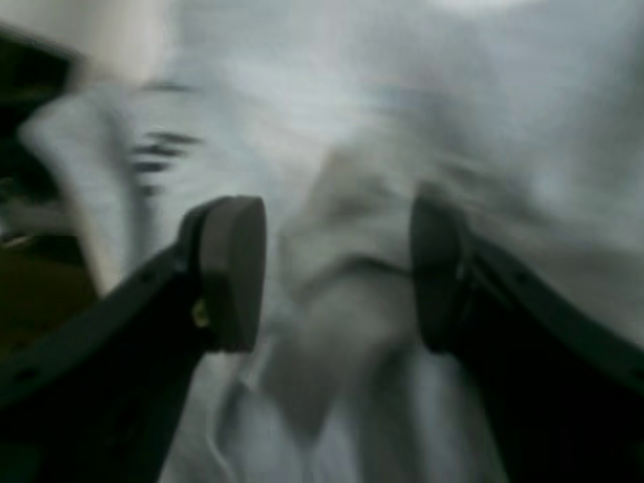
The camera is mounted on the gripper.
The distance between the lens and the surface at [478, 52] is 4.7 inches.
From the camera's viewpoint, the farther of the surface at [467, 244] and the surface at [514, 24] is the surface at [514, 24].
Comparing the surface at [481, 157] and the surface at [642, 172], the smaller distance from the camera belongs to the surface at [642, 172].
Seen from the camera, the surface at [636, 76] lies at a depth of 3.6 inches.
As the crow flies, the surface at [478, 52] to the surface at [636, 76] is 1.8 inches.
The depth of the surface at [606, 212] is 3.6 inches.
A string stretched from the surface at [481, 157] to the surface at [514, 24] would measure 1.7 inches.
